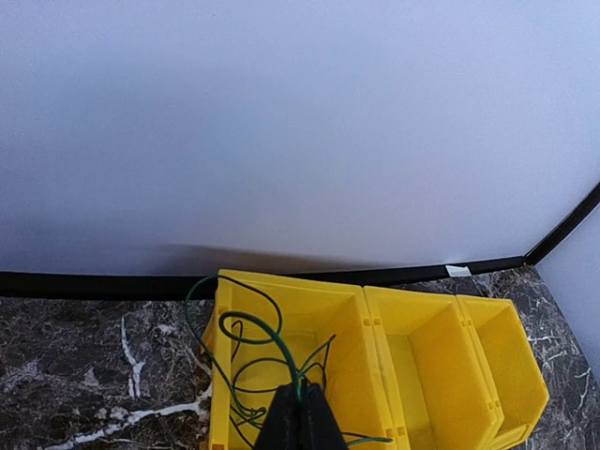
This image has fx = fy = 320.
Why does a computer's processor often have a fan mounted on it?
The fan carries away heat so that the processor doesn't overheat.
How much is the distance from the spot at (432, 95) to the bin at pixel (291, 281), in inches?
approx. 7.3 inches
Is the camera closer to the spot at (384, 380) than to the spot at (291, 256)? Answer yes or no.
yes
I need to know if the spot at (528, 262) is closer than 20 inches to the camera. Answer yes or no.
no
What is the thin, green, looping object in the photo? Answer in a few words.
A cable or wire
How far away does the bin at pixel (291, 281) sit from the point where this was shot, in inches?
approx. 9.4 inches
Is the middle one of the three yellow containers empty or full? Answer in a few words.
It is empty
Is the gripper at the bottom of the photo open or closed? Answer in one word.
Closed
